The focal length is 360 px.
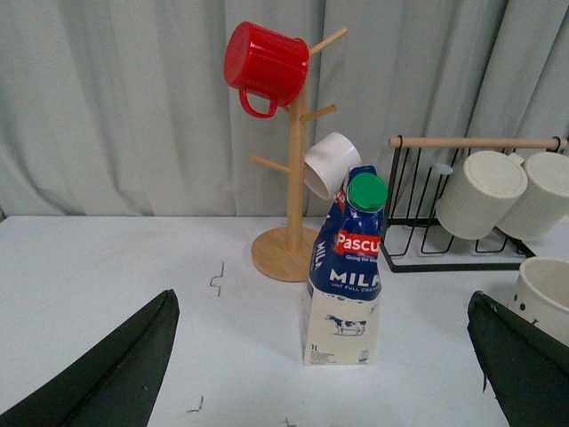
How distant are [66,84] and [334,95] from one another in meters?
0.37

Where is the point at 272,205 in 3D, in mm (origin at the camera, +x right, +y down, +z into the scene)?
(-21, -22, 618)

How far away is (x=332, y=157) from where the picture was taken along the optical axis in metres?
0.47

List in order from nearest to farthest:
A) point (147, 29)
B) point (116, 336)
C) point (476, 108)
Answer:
point (116, 336) → point (147, 29) → point (476, 108)

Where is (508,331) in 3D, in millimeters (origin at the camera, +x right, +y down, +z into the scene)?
(53, 27, 83)

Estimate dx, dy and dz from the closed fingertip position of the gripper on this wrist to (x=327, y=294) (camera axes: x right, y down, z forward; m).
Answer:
(0.031, 0.048, 0.223)

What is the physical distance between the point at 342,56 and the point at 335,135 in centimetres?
10.2

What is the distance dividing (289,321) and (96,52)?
1.414ft

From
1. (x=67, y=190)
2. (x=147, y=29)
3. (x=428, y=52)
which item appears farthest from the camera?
(x=67, y=190)

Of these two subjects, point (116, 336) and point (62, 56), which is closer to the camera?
point (116, 336)

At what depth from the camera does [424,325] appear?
1.412ft

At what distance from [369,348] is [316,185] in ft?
0.75

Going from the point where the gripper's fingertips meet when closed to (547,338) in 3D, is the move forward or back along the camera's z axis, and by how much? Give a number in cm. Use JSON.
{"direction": "back", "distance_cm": 2.3}

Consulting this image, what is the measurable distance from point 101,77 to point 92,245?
0.25 metres

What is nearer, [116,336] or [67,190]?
[116,336]

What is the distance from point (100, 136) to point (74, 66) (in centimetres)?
10.1

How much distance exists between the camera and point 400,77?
0.50m

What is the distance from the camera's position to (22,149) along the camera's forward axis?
54.6 cm

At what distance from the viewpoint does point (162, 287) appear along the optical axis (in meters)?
0.48

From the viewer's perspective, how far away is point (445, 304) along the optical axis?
1.514 ft

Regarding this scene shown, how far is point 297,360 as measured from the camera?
15.16 inches

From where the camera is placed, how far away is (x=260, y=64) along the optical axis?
0.35 metres

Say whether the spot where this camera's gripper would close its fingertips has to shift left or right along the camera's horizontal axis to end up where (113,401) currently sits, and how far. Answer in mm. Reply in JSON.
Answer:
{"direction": "left", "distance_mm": 43}

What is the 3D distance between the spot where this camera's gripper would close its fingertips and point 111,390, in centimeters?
5.5

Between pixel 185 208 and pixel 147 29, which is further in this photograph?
pixel 185 208

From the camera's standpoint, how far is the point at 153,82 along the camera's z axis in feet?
1.57

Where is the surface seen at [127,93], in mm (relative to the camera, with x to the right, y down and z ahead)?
(-216, -172, 486)
